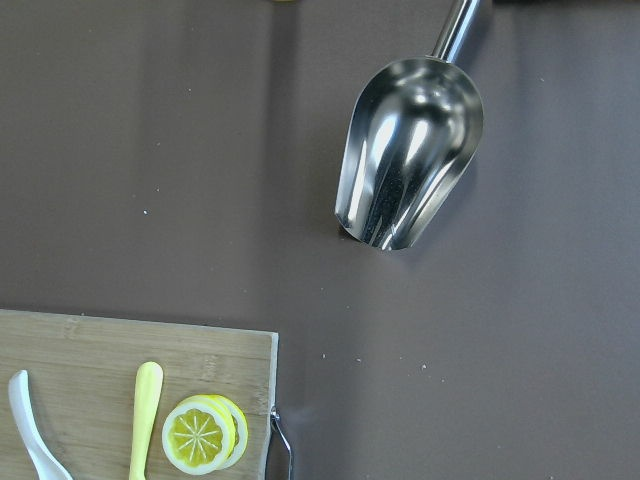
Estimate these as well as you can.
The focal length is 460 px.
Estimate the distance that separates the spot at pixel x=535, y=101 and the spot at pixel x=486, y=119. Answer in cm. Somewhere around 4.0 centimetres.
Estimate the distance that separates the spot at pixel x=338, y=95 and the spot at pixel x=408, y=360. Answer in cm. Somewhere around 23.0 centimetres.
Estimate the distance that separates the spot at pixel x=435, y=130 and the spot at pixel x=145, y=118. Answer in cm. Somewhere around 26.3 centimetres.
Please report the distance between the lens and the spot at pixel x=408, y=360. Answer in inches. It's roughly 14.7 inches from the lens.
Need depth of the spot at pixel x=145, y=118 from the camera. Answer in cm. Roughly 42.9 centimetres.
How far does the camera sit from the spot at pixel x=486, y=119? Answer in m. Its depth is about 0.377 metres.
